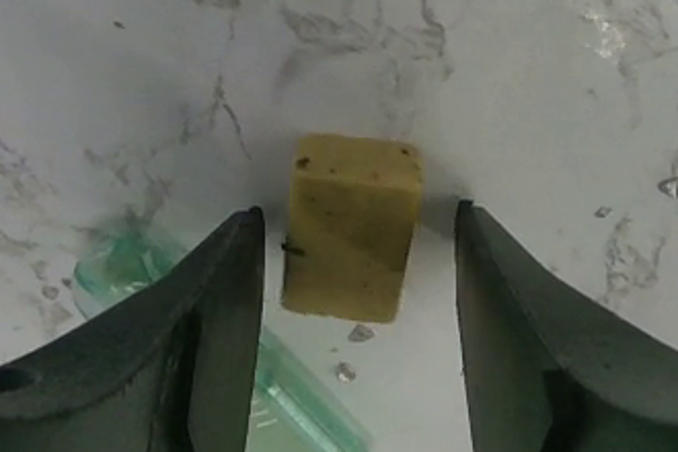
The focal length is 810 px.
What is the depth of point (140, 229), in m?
0.156
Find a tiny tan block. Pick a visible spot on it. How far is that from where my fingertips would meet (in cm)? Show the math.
Where the fingertips would meet: pixel (358, 225), depth ≈ 14.9 cm
Tiny tan block: pixel (358, 187), depth ≈ 13.3 cm
Forward = object depth − fingertip depth = 13.3 − 14.9 = -1.6 cm
Right of the fingertips ≈ 0.0 cm
Down from the fingertips ≈ -0.8 cm
Total distance = √(forward² + right² + down²) = √((-1.6)² + 0.0² + (-0.8)²) = 1.8 cm
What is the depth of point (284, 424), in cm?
17.1
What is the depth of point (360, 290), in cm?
14.6
